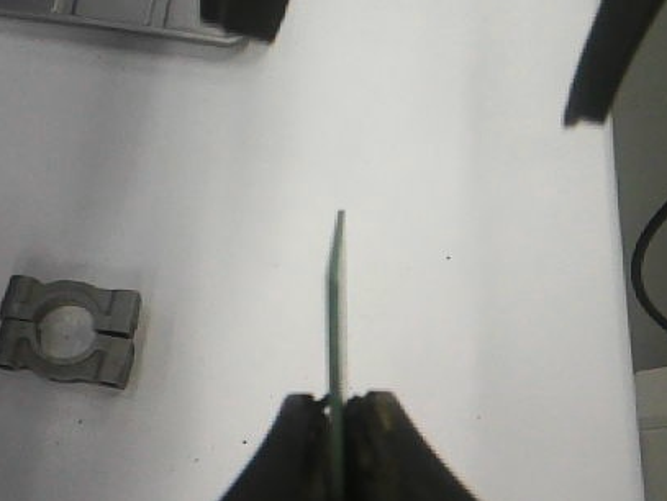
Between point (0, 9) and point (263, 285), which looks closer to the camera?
point (263, 285)

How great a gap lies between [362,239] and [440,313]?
0.05m

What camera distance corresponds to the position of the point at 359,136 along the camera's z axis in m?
0.38

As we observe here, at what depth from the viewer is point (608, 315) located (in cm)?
35.9

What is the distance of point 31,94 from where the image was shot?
37.4cm

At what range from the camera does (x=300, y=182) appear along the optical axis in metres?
0.37

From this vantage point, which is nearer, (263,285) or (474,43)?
(263,285)

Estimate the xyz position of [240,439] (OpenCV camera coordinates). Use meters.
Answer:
(-0.037, 0.076, 0.320)

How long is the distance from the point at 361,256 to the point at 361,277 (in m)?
0.01

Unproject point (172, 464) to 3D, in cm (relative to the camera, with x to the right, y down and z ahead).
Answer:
(-6.3, 8.3, 31.3)

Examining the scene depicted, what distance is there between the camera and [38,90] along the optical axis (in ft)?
1.23

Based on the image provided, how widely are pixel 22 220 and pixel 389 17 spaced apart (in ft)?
0.67

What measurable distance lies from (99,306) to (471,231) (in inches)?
6.57

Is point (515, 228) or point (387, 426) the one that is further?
point (515, 228)

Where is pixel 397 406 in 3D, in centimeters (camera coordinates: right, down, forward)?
(0.9, 2.3, 11.6)

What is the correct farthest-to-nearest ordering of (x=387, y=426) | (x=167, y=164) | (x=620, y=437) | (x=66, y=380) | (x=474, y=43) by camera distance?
(x=474, y=43)
(x=167, y=164)
(x=620, y=437)
(x=66, y=380)
(x=387, y=426)

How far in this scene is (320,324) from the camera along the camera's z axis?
34.3 centimetres

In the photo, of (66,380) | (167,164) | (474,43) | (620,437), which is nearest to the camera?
(66,380)

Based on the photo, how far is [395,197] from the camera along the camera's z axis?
1.222ft

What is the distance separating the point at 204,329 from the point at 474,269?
123mm

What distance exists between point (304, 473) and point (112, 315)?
24.2 centimetres

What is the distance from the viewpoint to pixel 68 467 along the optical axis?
30.9 centimetres

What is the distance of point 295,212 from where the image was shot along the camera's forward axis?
1.194 feet
